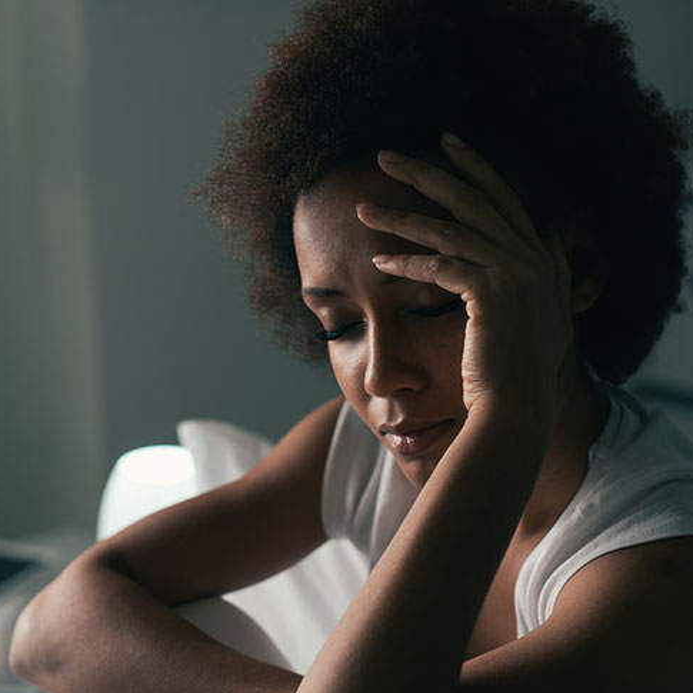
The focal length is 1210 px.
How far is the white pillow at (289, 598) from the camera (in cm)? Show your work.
Edge pixels: (265, 440), (267, 663)
Physical size ≈ 28.7 cm
Apparent size = √((267 - 265)² + (663 - 440)²) = 223 px
Distance from the camera = focal length × physical size / apparent size = 1210 × 28.7 / 223 = 155.7 cm
